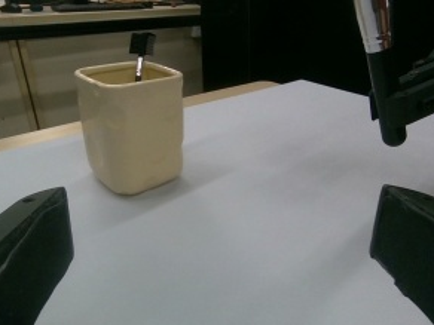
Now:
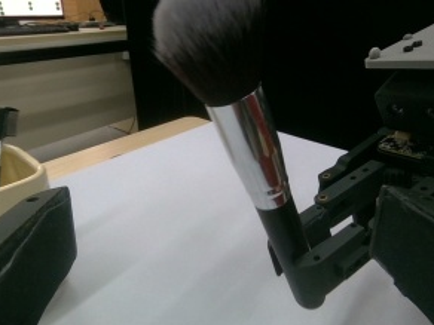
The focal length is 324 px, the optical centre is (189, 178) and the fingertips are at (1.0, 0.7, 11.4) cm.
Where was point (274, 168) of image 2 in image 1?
[382, 21]
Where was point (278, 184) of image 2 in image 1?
[383, 34]
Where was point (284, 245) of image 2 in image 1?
[381, 88]
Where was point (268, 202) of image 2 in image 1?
[375, 46]
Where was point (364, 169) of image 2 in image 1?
out of view
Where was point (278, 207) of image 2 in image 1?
[381, 50]
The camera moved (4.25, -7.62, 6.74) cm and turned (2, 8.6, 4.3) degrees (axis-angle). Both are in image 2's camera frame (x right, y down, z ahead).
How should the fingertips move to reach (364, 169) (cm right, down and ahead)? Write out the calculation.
Match in image 1: out of view, so can't triangulate
Depth ~ 19.2 cm
Right of the camera = (x - centre x) * depth / focal length = (364 - 189) * 19.2 / 324 = 10.4 cm
Down from the camera = (y - centre y) * depth / focal length = (169 - 178) * 19.2 / 324 = -0.5 cm
From the fingertips = (right, down, depth) - fingertips = (10.4, -0.5, 19.2) - (1.0, 0.7, 11.4) = (9.4, -1.2, 7.8) cm
Between the fingers? no
